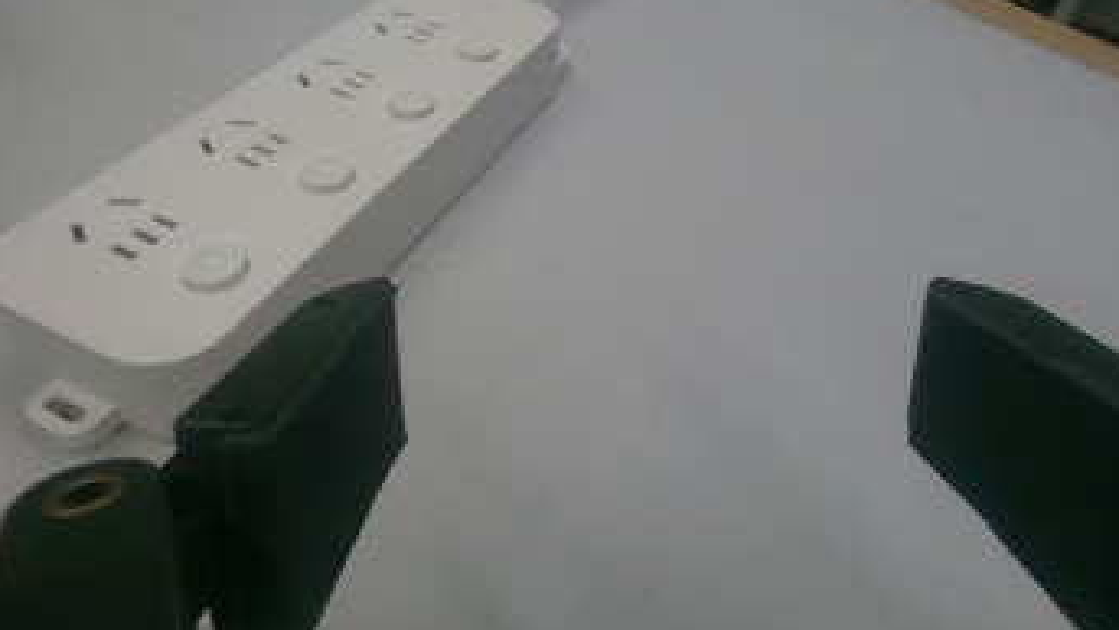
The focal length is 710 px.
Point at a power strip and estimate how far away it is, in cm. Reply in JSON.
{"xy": [272, 204], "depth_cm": 19.1}
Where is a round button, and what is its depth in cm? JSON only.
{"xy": [220, 266], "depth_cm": 17.1}
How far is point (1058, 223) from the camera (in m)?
0.277
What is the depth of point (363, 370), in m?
0.083
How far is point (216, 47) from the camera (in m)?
0.295
